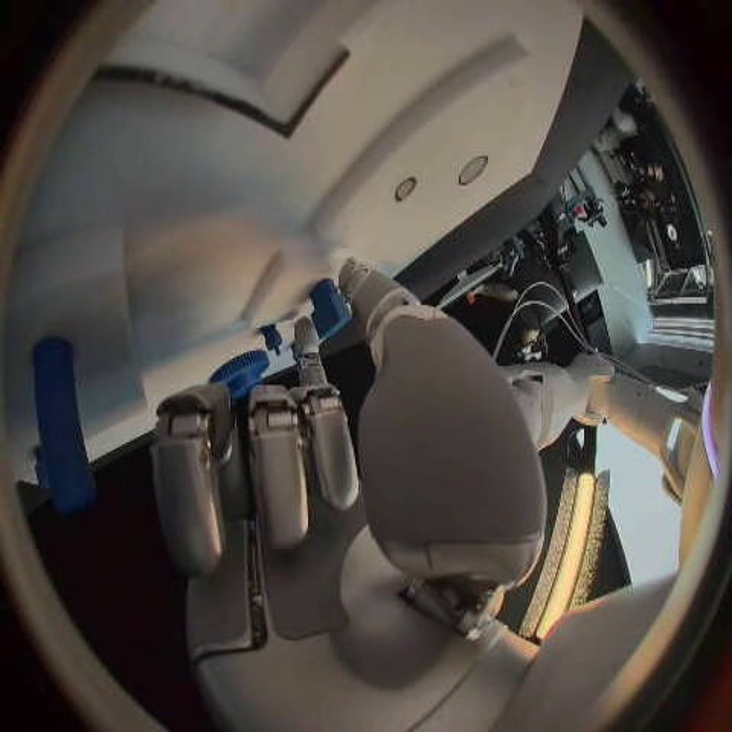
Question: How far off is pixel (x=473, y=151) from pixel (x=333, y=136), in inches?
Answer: 3.0 inches

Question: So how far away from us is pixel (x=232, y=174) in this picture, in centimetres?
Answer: 4.3 centimetres

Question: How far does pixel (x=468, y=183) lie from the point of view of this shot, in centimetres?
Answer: 10.6 centimetres

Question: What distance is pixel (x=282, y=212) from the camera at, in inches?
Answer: 2.7 inches

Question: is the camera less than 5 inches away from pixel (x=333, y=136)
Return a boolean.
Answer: true

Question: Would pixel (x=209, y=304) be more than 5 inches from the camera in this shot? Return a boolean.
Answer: false

